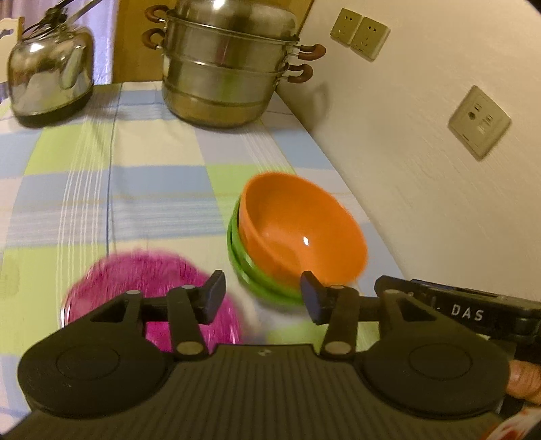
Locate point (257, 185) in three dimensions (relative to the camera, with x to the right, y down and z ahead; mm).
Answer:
(-8, -31, 278)

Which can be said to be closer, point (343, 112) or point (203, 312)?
point (203, 312)

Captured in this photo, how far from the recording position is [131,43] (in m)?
0.468

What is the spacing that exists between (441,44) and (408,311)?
46.1 centimetres

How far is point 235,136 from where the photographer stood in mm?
521

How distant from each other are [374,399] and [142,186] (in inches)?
15.86

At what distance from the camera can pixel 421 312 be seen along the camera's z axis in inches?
2.90

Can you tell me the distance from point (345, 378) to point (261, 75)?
495mm

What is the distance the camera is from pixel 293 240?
0.328m

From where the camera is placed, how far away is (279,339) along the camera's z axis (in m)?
0.284

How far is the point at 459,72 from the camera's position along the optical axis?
0.268 m

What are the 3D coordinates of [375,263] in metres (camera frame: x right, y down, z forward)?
(0.200, 0.089, 0.416)

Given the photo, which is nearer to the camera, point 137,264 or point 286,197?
point 137,264

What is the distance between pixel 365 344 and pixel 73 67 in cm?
67.7

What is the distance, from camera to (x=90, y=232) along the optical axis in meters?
0.290

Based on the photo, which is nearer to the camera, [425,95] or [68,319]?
[68,319]

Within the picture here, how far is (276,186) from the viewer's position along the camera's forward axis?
0.305 metres
